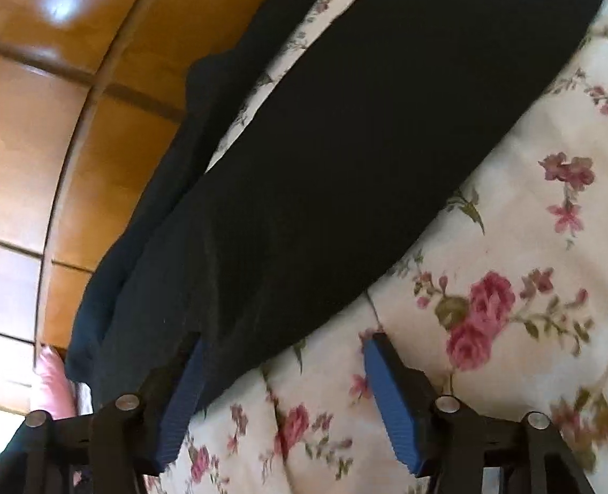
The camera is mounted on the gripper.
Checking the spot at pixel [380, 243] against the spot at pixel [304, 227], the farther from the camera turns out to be the spot at pixel [304, 227].
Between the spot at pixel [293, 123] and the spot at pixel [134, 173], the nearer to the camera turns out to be the spot at pixel [293, 123].
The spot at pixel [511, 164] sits 9 centimeters from the camera.
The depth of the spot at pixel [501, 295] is 8 centimeters.
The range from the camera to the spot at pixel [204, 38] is 37 centimeters.
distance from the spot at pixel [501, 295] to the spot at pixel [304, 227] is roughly 9 centimeters
